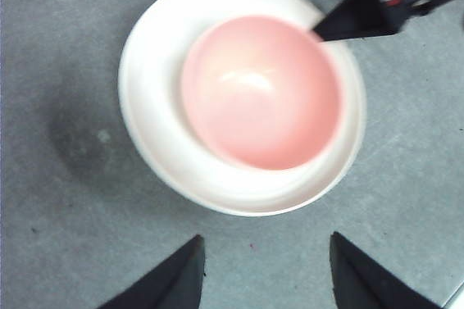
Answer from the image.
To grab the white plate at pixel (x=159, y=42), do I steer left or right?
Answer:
Left.
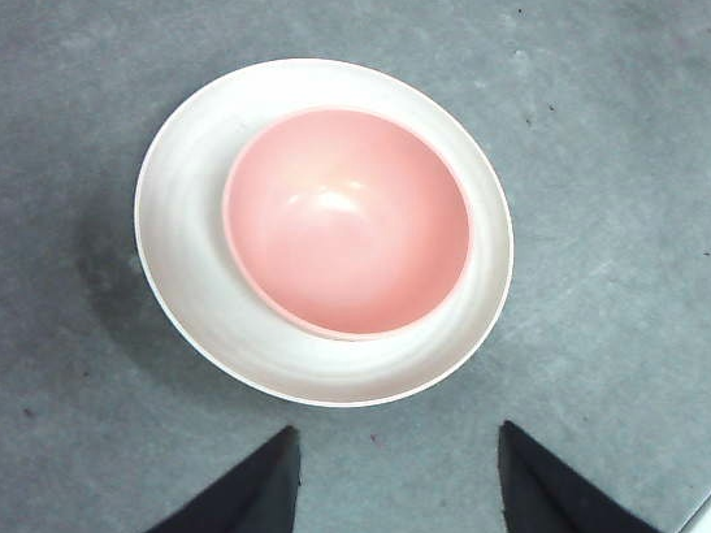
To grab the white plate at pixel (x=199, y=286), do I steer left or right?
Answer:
Left.
